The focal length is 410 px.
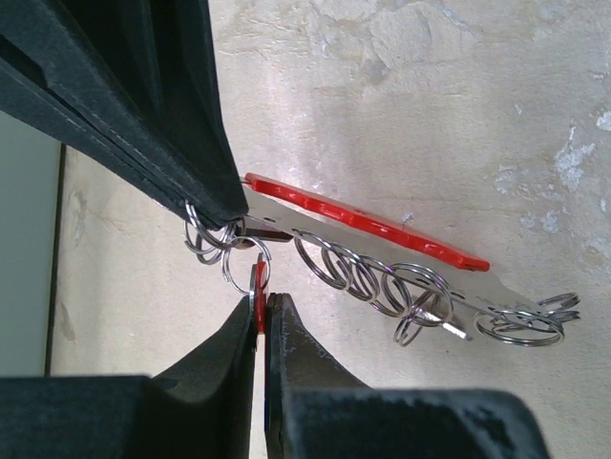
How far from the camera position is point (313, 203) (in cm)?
21.6

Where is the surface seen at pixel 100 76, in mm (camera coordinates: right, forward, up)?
(-43, 85, 32)

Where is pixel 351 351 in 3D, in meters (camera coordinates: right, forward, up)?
(0.023, 0.207, -0.061)

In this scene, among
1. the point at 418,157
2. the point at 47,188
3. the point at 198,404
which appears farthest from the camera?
the point at 47,188

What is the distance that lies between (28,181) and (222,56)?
0.178 m

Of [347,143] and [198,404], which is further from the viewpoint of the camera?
[347,143]

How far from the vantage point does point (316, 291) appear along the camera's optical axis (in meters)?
0.219

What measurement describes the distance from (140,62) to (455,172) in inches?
5.72

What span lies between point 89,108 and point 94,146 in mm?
11

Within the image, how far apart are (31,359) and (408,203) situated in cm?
30.0

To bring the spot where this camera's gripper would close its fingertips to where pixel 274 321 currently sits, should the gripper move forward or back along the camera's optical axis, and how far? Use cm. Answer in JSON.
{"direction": "back", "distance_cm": 3.1}

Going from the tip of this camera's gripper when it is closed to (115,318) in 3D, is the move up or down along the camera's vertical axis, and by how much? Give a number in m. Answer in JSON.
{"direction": "down", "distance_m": 0.039}

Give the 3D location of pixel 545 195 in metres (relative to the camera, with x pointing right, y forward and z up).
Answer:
(0.101, 0.175, 0.014)

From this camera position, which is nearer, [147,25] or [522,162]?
[147,25]

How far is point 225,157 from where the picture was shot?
0.120 metres

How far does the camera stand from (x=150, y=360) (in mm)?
270

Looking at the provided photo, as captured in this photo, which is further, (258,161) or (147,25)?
(258,161)

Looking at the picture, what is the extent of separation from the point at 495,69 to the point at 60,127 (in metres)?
0.180

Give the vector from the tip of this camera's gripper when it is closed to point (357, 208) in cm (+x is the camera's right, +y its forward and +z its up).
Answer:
(4.0, 6.5, 3.6)

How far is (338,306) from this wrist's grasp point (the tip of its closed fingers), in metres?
0.073

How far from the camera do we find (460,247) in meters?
0.189

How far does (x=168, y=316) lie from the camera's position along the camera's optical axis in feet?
0.872

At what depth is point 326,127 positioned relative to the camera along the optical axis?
0.743ft

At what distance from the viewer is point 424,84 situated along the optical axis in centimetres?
20.4

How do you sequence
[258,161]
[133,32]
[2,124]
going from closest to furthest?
[133,32] → [258,161] → [2,124]

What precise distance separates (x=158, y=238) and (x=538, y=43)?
24.1 centimetres

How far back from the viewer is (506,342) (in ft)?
0.578
